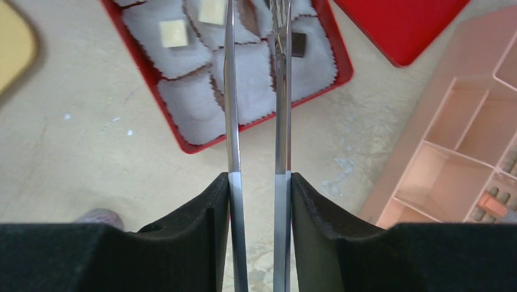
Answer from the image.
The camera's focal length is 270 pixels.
(1) If a spotlight crossed the photo starting at the left edge, would it light the red lid near (401, 24) before or after lighting the centre?
[a] before
[b] after
Solution: [b]
(2) If this photo were flipped top to bottom, which half would the part of the red box near (115, 15) appear in, left or right?
[a] right
[b] left
Solution: [b]
(3) To make the centring error on the red lid near (401, 24) worse, should the camera be rotated left or right?
[a] right
[b] left
Solution: [b]
